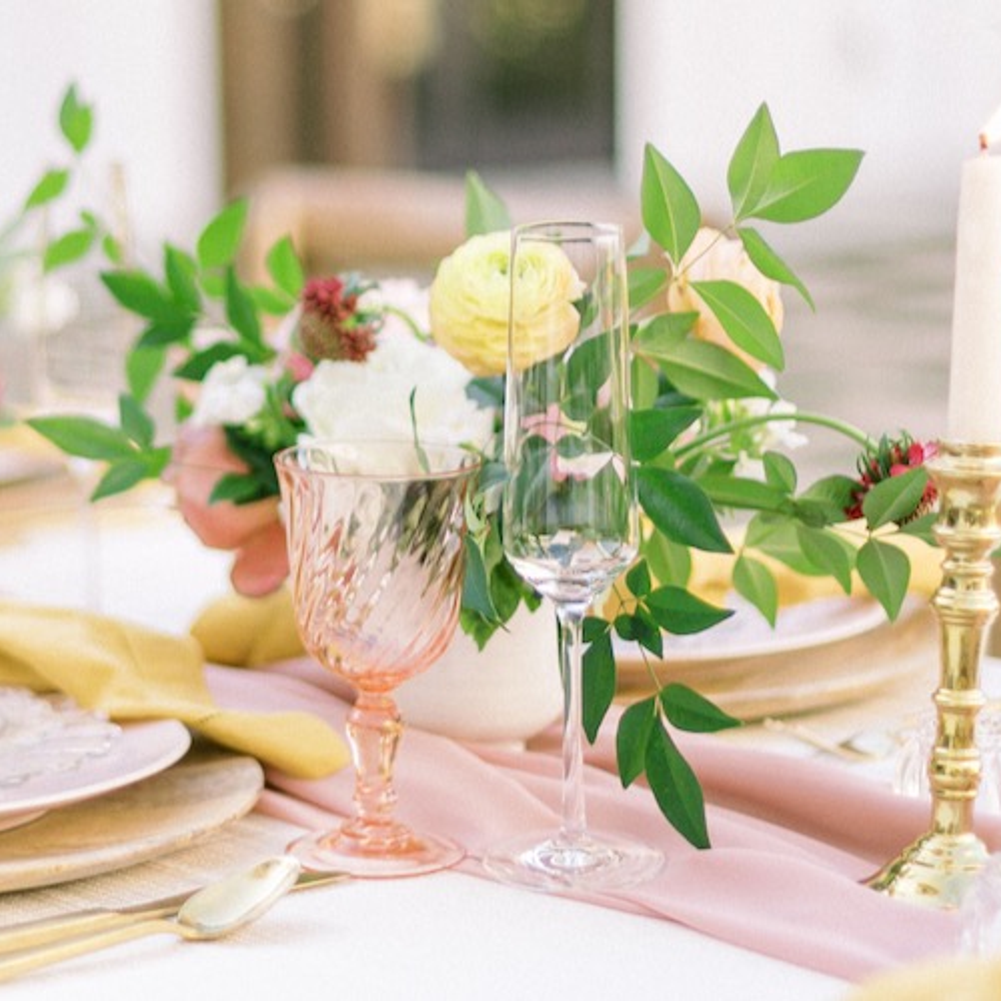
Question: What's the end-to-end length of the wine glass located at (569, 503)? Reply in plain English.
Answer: Probably 0.25 m.

